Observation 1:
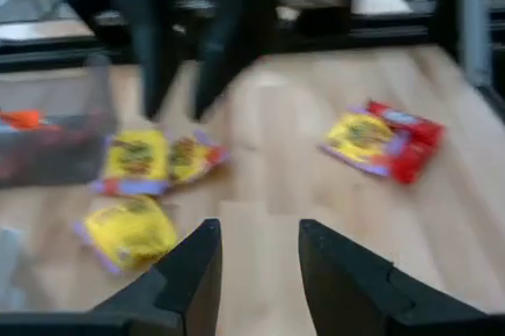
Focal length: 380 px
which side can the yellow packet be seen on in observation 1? left
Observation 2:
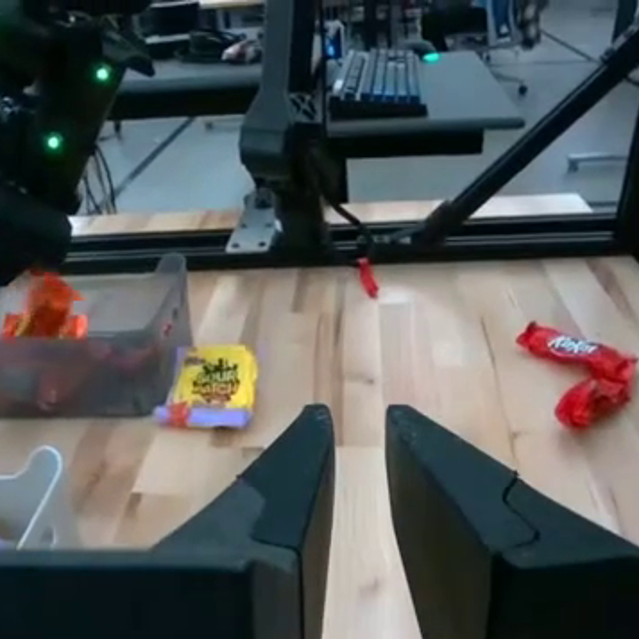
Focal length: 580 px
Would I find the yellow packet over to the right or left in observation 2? left
